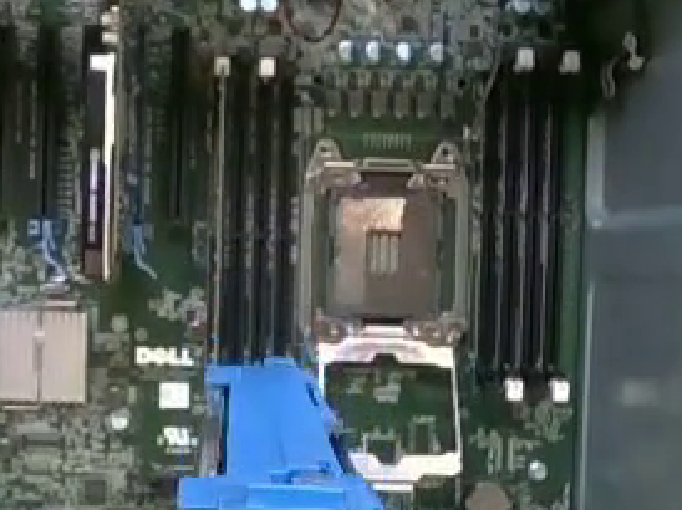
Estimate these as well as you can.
Q1. Estimate the camera's range to pixel (648, 454).
A1. 41.3 cm

Q2. Can you tell if pixel (103, 381) is more than 90 cm away from the camera?
A2. No

Q3. Depth to pixel (63, 501), please.
A3. 44.4 cm

